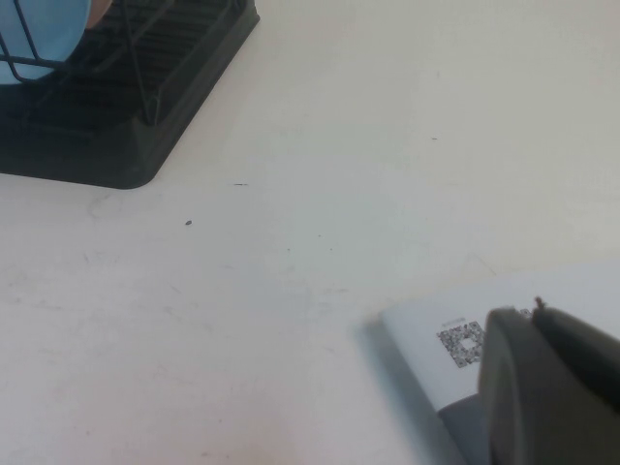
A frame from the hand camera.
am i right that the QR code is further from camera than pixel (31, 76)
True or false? false
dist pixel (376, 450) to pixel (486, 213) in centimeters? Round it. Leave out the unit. 17
